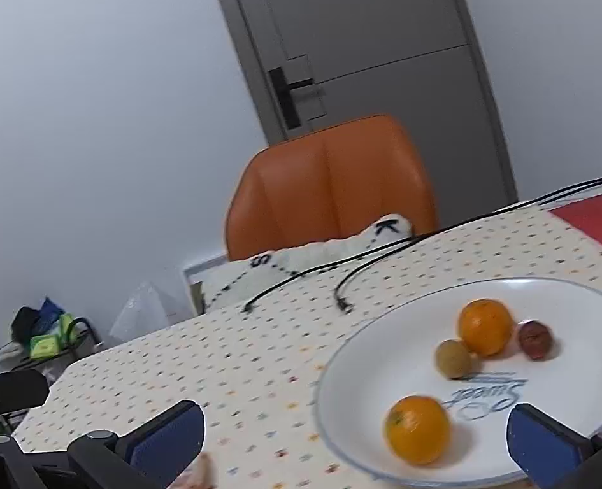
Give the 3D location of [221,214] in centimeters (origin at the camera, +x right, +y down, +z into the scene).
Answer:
(-31.1, -12.0, 184.5)

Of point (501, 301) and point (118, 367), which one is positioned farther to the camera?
point (118, 367)

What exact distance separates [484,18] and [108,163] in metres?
1.524

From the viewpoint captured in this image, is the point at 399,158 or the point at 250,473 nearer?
the point at 250,473

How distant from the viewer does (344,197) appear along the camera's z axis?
3.332 feet

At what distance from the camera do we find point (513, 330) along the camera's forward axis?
12.12 inches

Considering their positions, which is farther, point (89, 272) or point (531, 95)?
point (89, 272)

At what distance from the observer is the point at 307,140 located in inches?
42.36

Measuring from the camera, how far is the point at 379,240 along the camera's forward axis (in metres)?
0.873

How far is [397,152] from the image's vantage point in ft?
2.966

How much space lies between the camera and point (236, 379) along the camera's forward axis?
1.426 ft

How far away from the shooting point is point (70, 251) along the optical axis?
6.162ft

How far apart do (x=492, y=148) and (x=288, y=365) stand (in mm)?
1618

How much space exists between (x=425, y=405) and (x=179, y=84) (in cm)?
171.5

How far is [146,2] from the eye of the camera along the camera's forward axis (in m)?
1.623

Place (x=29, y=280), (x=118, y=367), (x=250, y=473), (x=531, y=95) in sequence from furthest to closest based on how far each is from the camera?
(x=29, y=280)
(x=531, y=95)
(x=118, y=367)
(x=250, y=473)

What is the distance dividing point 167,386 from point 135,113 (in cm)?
151.7

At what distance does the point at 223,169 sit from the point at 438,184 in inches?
32.81

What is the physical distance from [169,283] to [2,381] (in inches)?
69.67

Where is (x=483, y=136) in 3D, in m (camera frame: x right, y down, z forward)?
(0.708, -0.439, 1.752)

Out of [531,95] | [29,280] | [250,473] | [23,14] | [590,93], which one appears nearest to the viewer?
[250,473]

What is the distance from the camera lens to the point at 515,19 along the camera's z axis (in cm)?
128.6

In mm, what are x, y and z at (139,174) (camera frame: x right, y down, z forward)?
(-642, -283, 1802)
